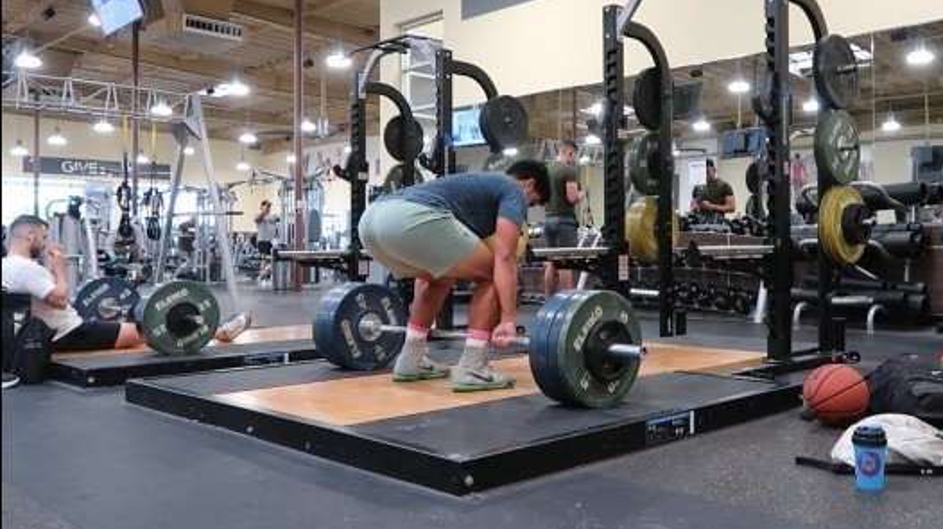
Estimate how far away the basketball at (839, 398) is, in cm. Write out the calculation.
Edges: (801, 394), (869, 394)
Real size ≈ 22.4 cm
Size in the image = 869 - 801 = 68 px
Focal length ≈ 820 px
Depth = focal length · real size / size in the image = 820 · 22.4 / 68 = 270.1 cm
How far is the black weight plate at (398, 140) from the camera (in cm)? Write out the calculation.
Edges: (401, 115), (401, 161)
Real size ≈ 30.6 cm
Size in the image = 161 - 115 = 46 px
Depth = focal length · real size / size in the image = 820 · 30.6 / 46 = 545.5 cm
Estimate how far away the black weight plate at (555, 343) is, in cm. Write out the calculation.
Edges: (562, 292), (562, 404)
Real size ≈ 34.9 cm
Size in the image = 404 - 292 = 112 px
Depth = focal length · real size / size in the image = 820 · 34.9 / 112 = 255.5 cm
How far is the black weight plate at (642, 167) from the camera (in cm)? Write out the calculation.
Edges: (644, 132), (645, 195)
Real size ≈ 35.5 cm
Size in the image = √((645 - 644)² + (195 - 132)²) = 63 px
Depth = focal length · real size / size in the image = 820 · 35.5 / 63 = 462.1 cm
